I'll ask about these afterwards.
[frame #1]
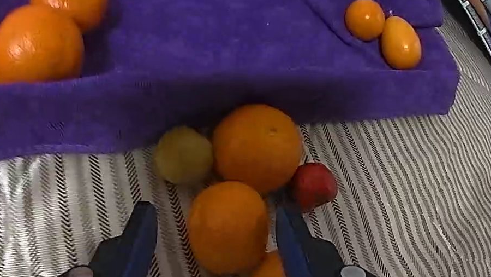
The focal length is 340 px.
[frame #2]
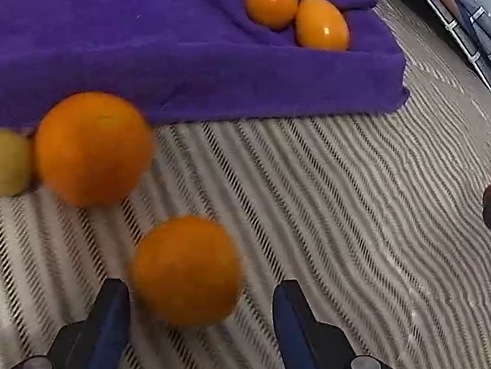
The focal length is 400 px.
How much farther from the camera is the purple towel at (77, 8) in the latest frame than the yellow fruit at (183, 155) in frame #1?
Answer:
5.8 cm.
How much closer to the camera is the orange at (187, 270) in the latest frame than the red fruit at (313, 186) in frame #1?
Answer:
3.0 cm.
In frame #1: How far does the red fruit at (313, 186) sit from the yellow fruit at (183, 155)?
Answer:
5.8 cm.
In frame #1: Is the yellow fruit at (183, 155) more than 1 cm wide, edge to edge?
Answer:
Yes.
